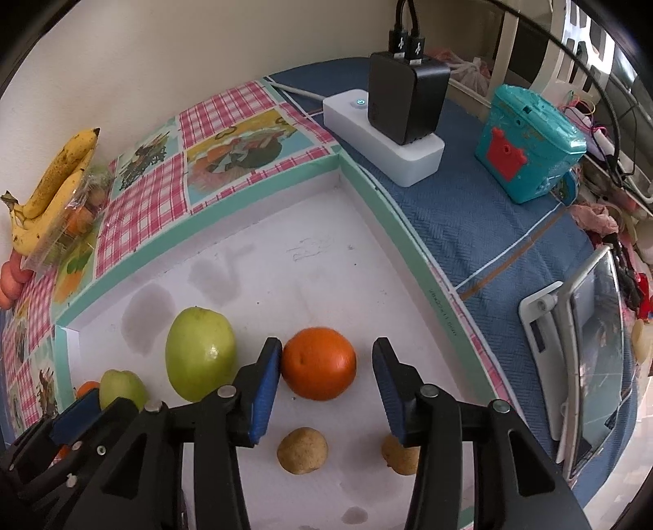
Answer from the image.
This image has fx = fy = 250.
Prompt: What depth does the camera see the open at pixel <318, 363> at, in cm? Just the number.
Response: 10.3

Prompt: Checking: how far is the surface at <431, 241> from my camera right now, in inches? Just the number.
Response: 6.0

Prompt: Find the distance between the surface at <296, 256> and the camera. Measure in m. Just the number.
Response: 0.152

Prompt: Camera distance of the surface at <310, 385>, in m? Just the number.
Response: 0.103

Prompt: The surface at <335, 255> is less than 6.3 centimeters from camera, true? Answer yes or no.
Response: No

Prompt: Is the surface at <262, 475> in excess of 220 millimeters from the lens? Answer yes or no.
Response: No

